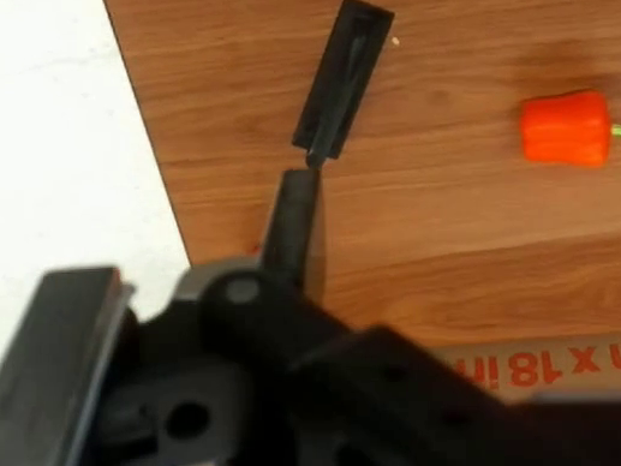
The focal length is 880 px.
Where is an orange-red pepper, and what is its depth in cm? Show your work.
Pixel: (566, 123)
Endpoints: (578, 91), (578, 165)
Apparent span = 165 - 91 = 74 px
Real span: about 4.7 cm
Distance = focal length * real span / apparent span = 880 * 4.7 / 74 = 55.9 cm
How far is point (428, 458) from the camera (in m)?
0.080
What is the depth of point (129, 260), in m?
1.617
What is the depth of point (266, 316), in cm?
10.9
